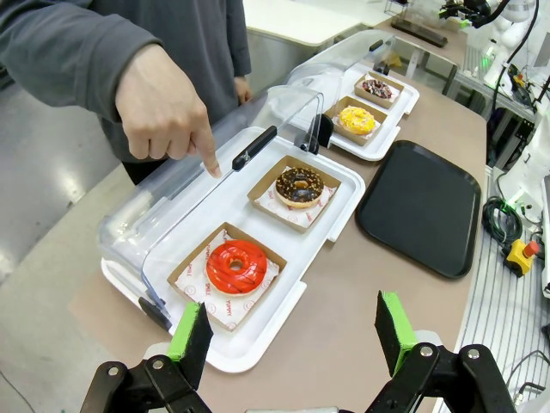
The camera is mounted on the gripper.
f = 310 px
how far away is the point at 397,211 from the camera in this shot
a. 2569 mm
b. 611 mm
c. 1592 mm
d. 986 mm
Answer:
b
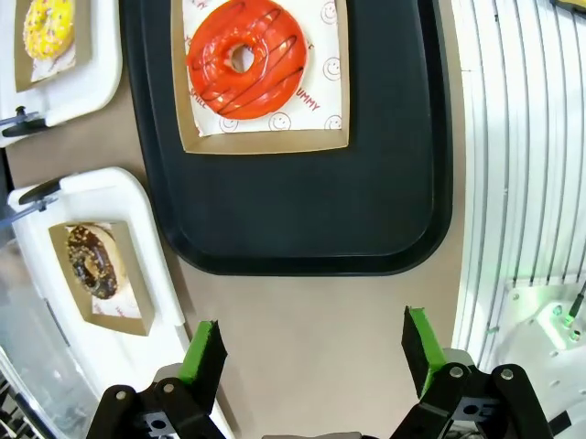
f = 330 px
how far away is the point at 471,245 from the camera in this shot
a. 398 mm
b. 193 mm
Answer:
a
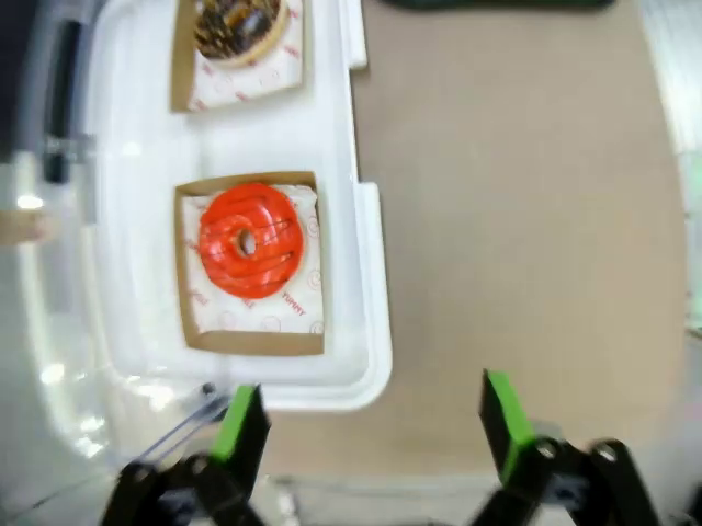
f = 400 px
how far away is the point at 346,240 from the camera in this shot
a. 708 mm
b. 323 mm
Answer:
b
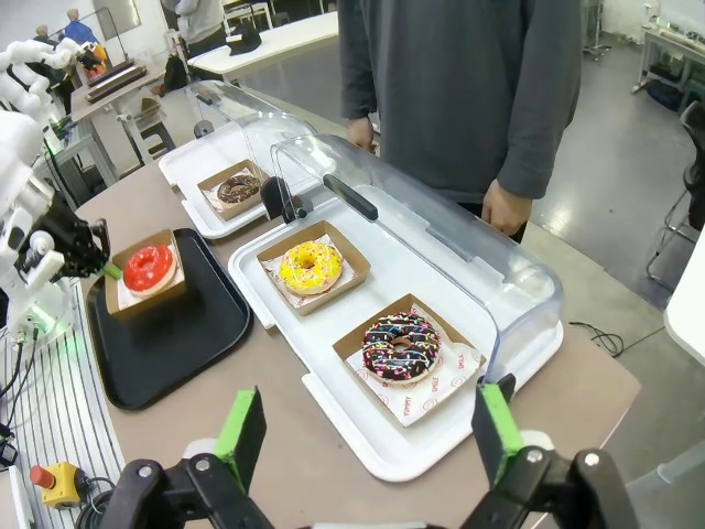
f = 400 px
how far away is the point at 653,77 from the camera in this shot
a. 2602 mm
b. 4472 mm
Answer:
a
